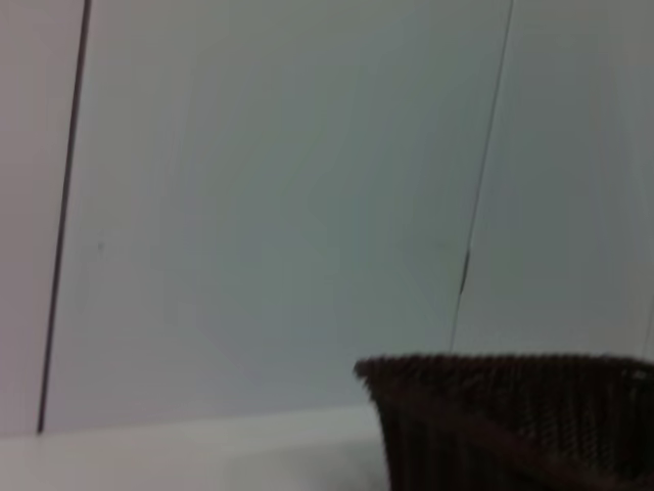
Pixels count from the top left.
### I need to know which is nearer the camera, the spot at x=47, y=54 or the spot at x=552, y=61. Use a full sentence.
Out of the spot at x=47, y=54 and the spot at x=552, y=61, closest to the camera is the spot at x=47, y=54.

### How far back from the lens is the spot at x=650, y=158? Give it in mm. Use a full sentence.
The range from the camera to the spot at x=650, y=158 is 687 millimeters.

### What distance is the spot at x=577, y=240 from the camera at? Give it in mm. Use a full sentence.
The spot at x=577, y=240 sits 672 millimeters from the camera.

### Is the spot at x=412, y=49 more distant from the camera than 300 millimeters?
Yes.

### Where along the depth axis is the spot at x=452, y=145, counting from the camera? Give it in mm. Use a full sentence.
The camera's distance to the spot at x=452, y=145 comes out to 554 millimeters.

